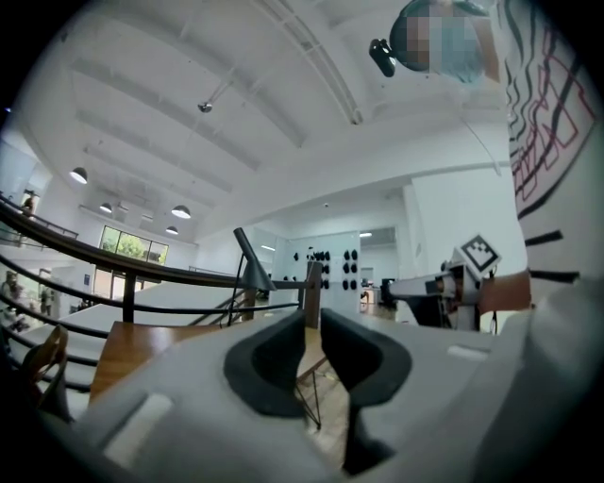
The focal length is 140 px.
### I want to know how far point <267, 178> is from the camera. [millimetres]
Close to 3129 mm.

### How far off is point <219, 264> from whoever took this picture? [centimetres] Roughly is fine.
400 cm.

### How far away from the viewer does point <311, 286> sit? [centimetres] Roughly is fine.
I'd say 178 cm.

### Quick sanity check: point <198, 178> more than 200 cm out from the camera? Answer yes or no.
yes

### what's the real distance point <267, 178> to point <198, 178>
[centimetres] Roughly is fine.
Close to 255 cm.

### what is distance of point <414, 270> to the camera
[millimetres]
The camera is 2031 mm from point <414, 270>.

